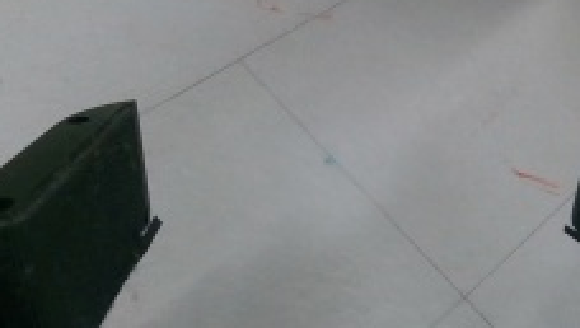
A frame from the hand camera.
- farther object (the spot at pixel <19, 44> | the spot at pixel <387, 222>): spot at pixel <19, 44>
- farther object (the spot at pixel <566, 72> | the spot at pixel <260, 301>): spot at pixel <566, 72>
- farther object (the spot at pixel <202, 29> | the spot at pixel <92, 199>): spot at pixel <202, 29>
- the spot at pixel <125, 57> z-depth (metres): 0.165
